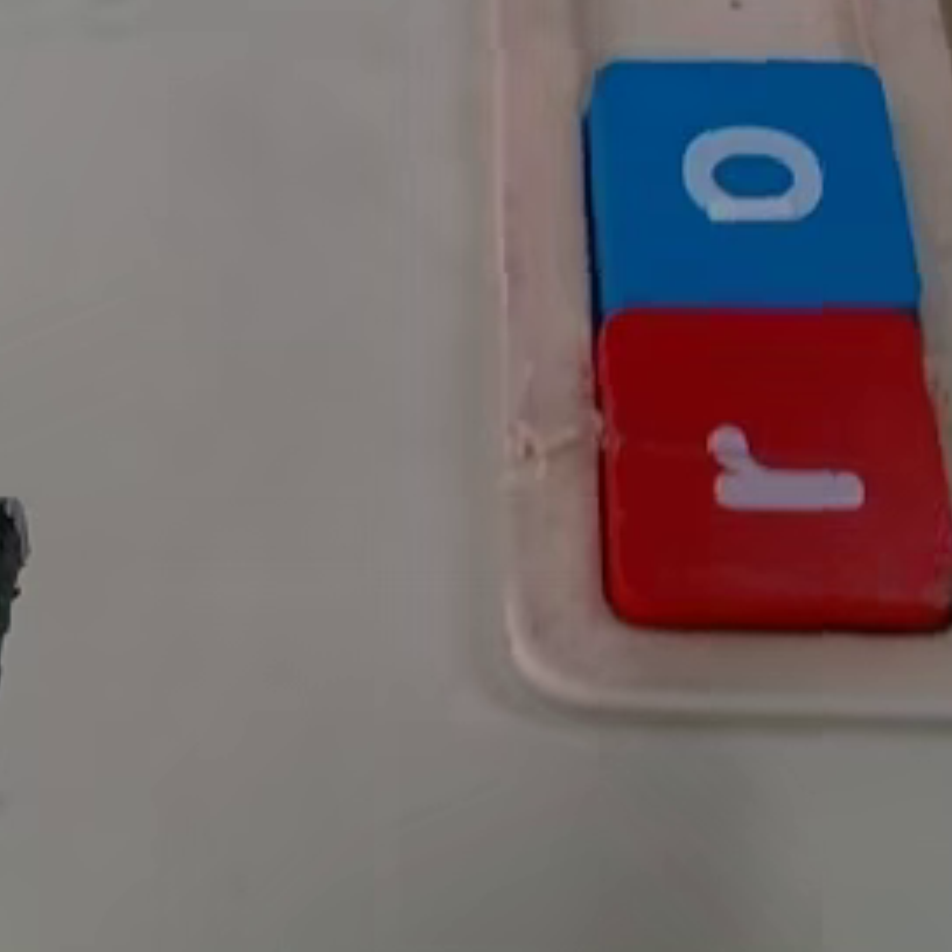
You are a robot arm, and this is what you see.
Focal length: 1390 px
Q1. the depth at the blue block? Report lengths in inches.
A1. About 5.6 inches from the camera.

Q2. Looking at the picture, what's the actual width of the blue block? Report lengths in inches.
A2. About 1.3 inches across.

